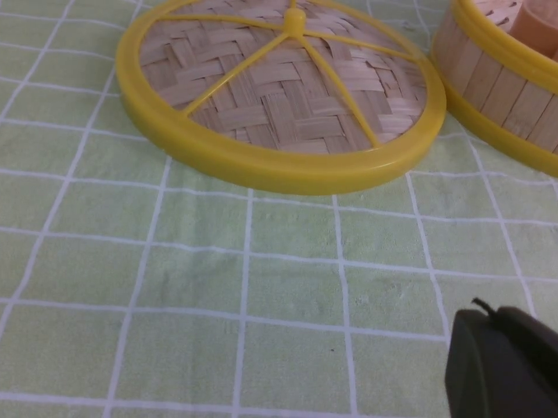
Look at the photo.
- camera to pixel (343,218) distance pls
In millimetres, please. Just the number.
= 284
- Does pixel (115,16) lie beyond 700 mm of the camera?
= Nope
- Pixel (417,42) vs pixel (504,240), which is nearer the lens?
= pixel (504,240)
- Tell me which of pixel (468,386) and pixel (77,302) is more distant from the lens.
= pixel (77,302)
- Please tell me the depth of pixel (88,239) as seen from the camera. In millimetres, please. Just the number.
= 249
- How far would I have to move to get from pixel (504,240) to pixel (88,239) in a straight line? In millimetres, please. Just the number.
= 220
